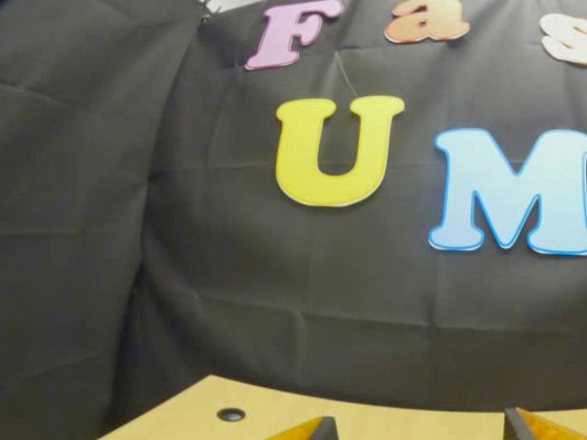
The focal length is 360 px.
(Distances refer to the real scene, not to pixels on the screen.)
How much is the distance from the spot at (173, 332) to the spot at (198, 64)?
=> ~1.027 metres
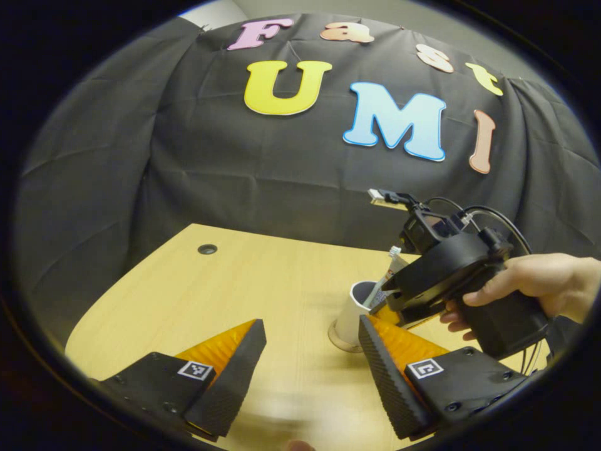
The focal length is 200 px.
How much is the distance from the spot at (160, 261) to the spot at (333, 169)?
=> ~0.683 metres
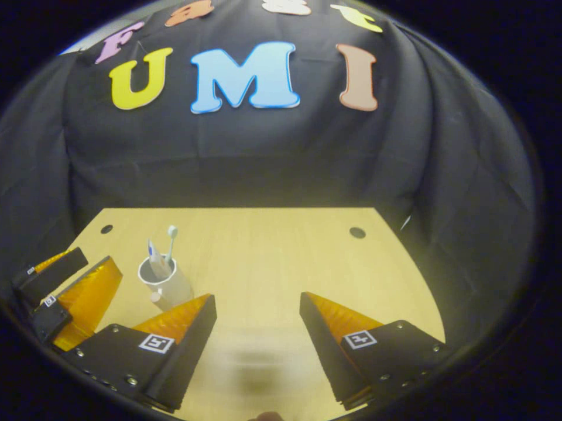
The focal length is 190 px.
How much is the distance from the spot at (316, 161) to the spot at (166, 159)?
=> ~0.531 metres
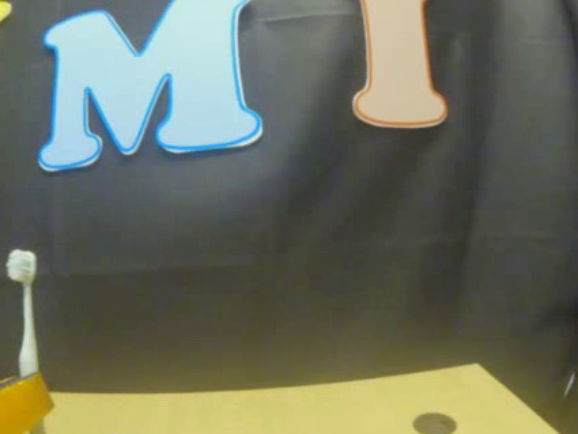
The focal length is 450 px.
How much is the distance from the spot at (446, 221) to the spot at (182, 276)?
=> ~0.397 metres
